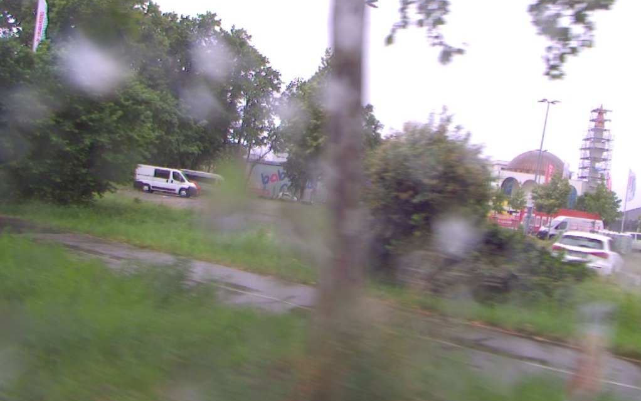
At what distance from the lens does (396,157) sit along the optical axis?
11.9 m

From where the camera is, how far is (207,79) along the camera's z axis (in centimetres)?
7972

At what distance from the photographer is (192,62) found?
8020 centimetres

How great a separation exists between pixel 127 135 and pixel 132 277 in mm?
13791

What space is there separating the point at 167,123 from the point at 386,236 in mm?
45622

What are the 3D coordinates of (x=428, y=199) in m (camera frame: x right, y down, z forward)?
(2.06, -0.02, 11.54)

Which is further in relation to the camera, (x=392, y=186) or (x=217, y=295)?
(x=392, y=186)

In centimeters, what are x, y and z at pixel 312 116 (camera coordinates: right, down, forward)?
(-25, -292, 2257)

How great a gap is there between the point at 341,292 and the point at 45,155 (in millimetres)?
17342

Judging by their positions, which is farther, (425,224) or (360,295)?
(425,224)

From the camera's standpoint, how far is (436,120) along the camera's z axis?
43.8 feet

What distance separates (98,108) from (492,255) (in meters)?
13.2

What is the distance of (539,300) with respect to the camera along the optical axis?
33.9 feet

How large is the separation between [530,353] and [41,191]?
53.0ft

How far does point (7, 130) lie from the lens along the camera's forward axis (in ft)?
59.9

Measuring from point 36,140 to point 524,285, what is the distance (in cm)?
1489

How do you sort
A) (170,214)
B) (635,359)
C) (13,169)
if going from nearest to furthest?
1. (635,359)
2. (13,169)
3. (170,214)

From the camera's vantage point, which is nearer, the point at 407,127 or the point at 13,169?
the point at 407,127

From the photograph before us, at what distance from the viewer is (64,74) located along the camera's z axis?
18474 millimetres

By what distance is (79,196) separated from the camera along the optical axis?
66.6ft

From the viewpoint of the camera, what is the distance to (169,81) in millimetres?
79252

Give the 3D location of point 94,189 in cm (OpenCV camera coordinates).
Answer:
(-743, -33, 2126)

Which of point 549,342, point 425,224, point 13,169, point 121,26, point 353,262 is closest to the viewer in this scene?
point 353,262
